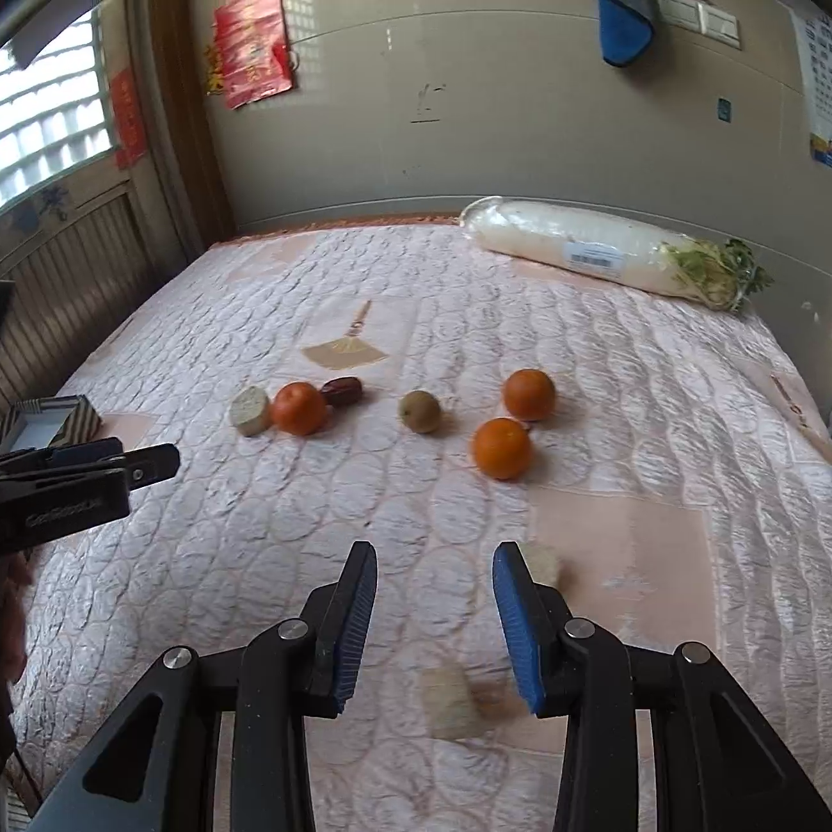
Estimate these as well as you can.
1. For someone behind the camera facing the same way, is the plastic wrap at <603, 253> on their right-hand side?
Yes.
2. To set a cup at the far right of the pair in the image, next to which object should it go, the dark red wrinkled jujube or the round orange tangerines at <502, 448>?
The round orange tangerines.
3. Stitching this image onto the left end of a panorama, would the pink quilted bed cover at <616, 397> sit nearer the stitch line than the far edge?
Yes.
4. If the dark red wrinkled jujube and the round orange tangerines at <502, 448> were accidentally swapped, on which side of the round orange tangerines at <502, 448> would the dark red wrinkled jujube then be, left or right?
Right.
